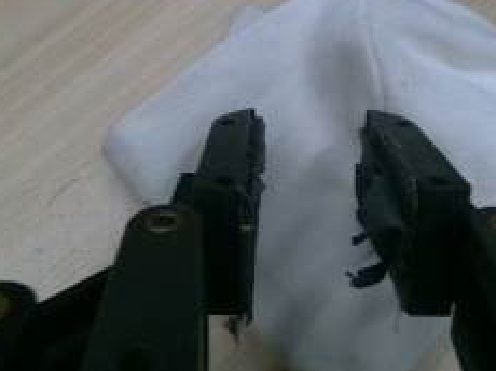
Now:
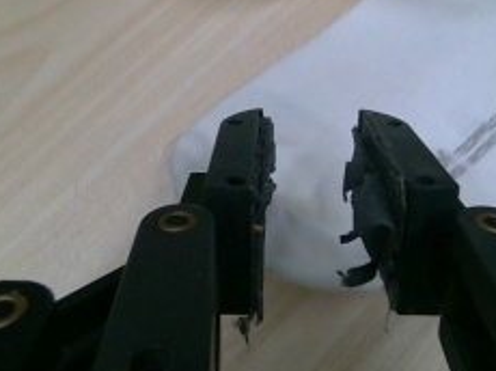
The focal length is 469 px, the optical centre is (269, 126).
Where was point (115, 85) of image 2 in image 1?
[4, 115]
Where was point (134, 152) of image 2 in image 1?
[13, 201]
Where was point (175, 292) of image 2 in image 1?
on the gripper
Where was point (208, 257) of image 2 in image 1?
on the gripper
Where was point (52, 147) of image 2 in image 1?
out of view
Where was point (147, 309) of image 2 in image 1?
on the gripper
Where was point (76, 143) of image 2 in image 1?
out of view
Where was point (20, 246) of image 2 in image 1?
out of view
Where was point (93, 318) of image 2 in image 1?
on the gripper
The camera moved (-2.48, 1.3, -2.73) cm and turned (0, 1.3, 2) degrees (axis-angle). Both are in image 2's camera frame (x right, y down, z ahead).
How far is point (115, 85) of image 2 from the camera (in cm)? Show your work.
In image 1: (4, 115)
Lens distortion: small
Without the rotation = (4, 115) rotated by (0, -1.3, -2) degrees = (-10, 124)
Parallax in x = -10 − 115 = -125 px
Pixels from centre = -10 − 269 = -279 px
Depth = (focal length × move right − pixels from centre × move ahead) ÷ parallax = (469 × (-2.48) − (-279) × (-2.73)) ÷ (-125) = (-1163.12 − 761.67) ÷ (-125) = -1924.79 ÷ (-125) = 15.4 cm
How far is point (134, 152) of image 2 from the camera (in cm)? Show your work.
In image 1: (13, 201)
Lens distortion: small
Without the rotation = (13, 201) rotated by (0, -1.3, -2) degrees = (2, 211)
Parallax in x = 2 − 134 = -132 px
Pixels from centre = 2 − 269 = -267 px
Depth = (focal length × move right − pixels from centre × move ahead) ÷ parallax = (469 × (-2.48) − (-267) × (-2.73)) ÷ (-132) = (-1163.12 − 728.91) ÷ (-132) = -1892.03 ÷ (-132) = 14.3 cm
